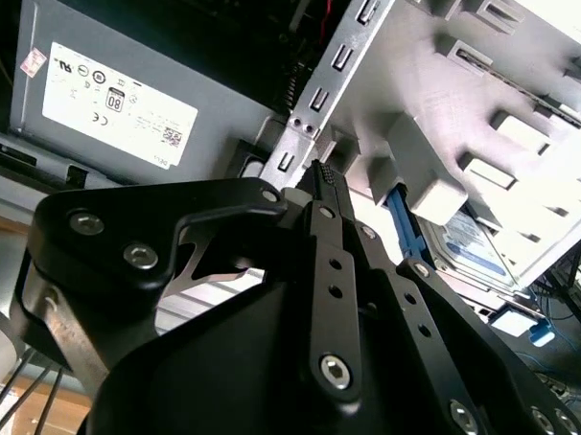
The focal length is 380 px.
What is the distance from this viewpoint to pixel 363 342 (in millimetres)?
84

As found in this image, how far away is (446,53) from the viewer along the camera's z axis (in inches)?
11.75

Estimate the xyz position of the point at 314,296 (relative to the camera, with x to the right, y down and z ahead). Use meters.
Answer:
(0.005, 0.016, 0.079)

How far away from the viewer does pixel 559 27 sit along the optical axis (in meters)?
0.301

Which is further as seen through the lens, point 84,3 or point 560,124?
point 560,124

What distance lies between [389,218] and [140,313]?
371mm

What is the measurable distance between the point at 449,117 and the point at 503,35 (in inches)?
3.00

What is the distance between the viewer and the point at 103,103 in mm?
202

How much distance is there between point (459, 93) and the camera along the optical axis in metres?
0.333

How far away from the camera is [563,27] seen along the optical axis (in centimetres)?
30.1

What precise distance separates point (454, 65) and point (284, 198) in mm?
279

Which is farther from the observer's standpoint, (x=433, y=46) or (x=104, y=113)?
(x=433, y=46)

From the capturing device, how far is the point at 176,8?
28.5 centimetres

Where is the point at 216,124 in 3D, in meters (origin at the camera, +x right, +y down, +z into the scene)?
(-0.040, -0.051, 0.205)

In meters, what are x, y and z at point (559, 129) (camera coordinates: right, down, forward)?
(0.250, -0.082, 0.345)

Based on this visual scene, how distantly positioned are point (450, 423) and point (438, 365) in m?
0.013

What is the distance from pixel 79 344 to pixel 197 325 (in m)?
0.022

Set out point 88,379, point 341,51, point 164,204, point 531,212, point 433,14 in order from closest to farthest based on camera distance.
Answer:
point 88,379 < point 164,204 < point 341,51 < point 433,14 < point 531,212

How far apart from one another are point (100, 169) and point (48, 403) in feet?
1.364

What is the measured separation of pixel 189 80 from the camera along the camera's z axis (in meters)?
0.193

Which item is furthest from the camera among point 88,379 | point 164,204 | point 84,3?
point 84,3

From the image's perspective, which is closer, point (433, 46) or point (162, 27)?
point (162, 27)

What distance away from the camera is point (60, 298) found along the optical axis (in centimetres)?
7.2
